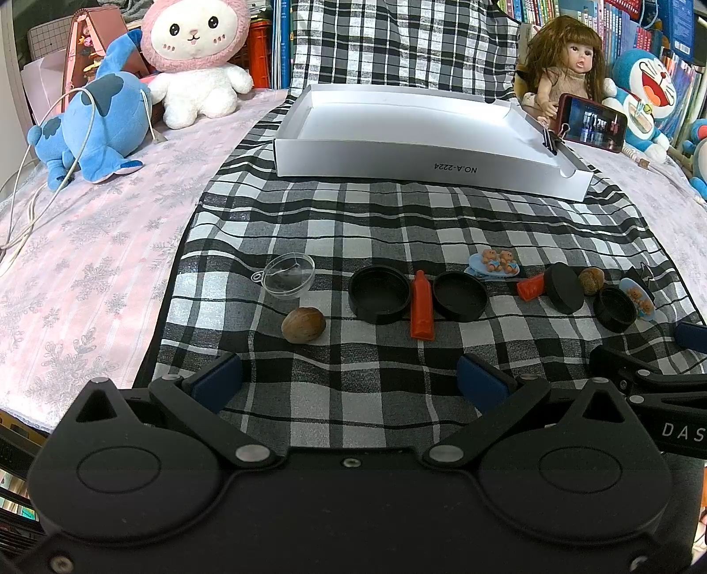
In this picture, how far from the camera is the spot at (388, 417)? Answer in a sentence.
Seen from the camera, the spot at (388, 417) lies at a depth of 13.3 centimetres.
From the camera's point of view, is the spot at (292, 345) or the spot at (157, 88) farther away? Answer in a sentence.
Checking the spot at (157, 88) against the spot at (292, 345), the farther from the camera turns out to be the spot at (157, 88).
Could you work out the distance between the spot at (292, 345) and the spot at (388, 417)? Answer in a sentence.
The estimated distance from the spot at (388, 417) to the spot at (292, 345) is 5.8 centimetres.
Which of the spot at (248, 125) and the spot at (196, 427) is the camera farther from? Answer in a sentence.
Between the spot at (248, 125) and the spot at (196, 427), the greater distance from the camera belongs to the spot at (248, 125).
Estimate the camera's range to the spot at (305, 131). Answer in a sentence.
Measured from the camera, the spot at (305, 131) is 35.3 centimetres away.
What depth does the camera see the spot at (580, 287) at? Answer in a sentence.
The distance from the camera to the spot at (580, 287) comes out to 17.9 centimetres.
